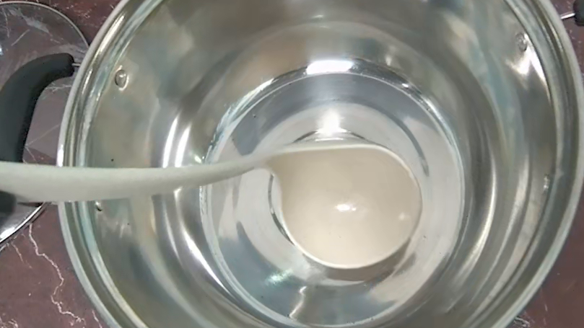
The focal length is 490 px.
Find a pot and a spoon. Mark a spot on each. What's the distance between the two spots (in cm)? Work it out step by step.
Pot: pixel (337, 17), depth: about 33.4 cm
Spoon: pixel (346, 185), depth: about 28.6 cm
Difference across the image: about 10.4 cm
Depth difference = 33.4 - 28.6 = 4.8 cm
Distance = sqrt(difference across the image^2 + depth difference^2) = sqrt(10.4^2 + 4.8^2) = 11.5 cm
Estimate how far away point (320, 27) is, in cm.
34.1
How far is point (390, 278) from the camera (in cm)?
31.4
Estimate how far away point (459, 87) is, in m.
0.301
